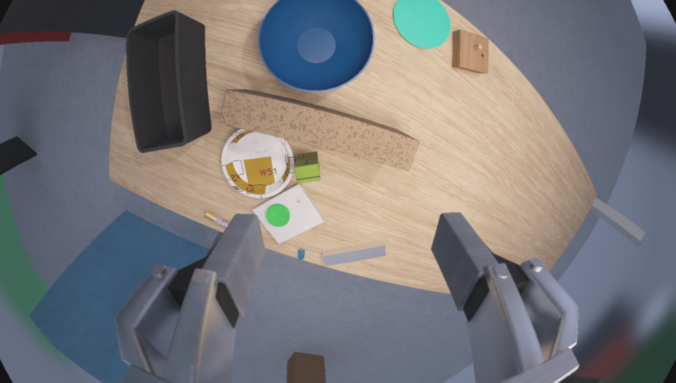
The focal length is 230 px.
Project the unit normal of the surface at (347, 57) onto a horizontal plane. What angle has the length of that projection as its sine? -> ~43°
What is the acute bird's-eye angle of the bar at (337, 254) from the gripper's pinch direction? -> ~7°
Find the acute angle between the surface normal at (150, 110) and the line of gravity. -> ~90°
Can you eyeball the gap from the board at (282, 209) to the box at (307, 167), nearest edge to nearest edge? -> ~2.1 cm
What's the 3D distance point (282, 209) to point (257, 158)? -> ~8.6 cm
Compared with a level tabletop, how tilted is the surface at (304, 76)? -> ~46°
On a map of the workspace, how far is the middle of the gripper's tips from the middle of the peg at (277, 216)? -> ~15.4 cm
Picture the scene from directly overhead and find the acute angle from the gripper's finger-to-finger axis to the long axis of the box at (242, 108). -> ~17°
